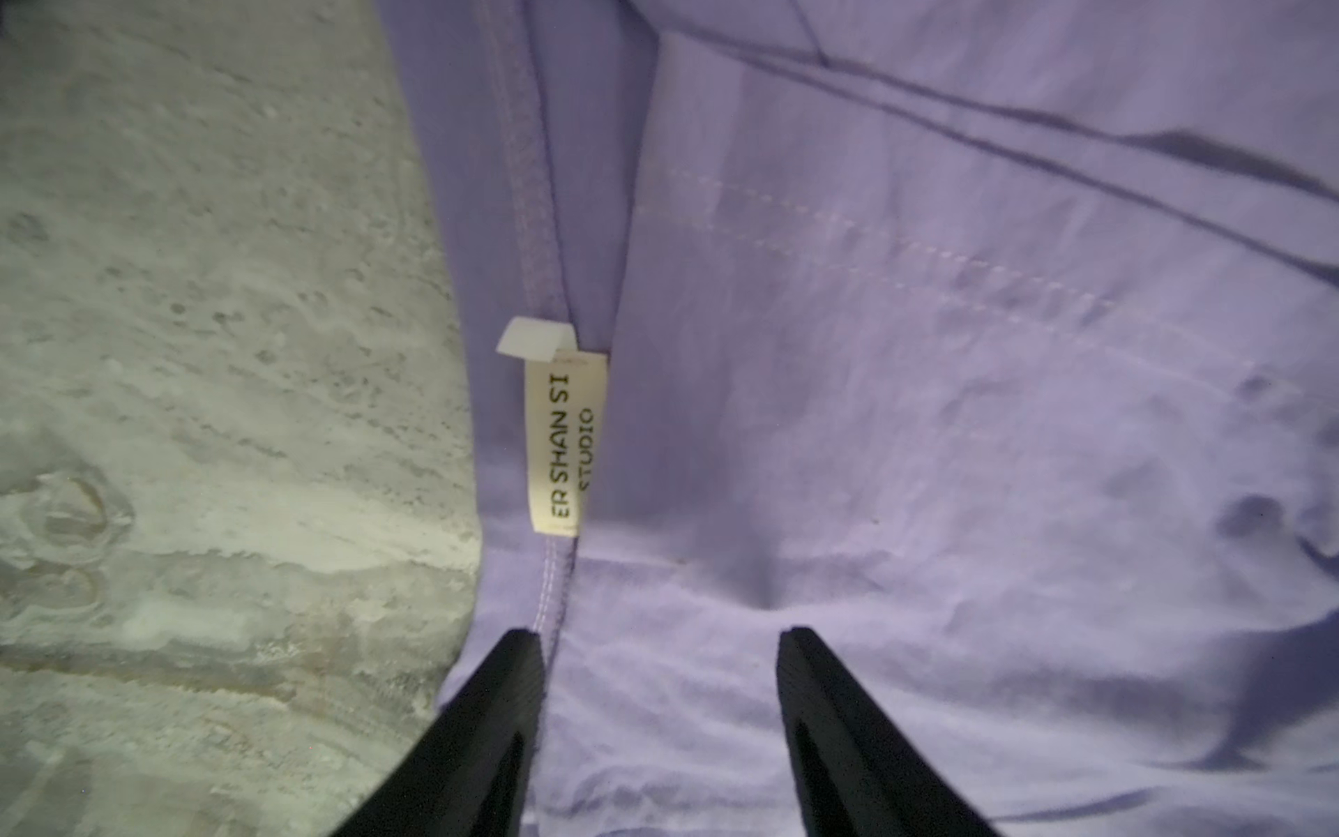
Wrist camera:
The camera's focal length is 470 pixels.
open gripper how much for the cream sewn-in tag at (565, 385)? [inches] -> 0.6 inches.
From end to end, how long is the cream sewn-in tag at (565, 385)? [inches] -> 1.6 inches.
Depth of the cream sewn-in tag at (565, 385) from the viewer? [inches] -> 3.8 inches.
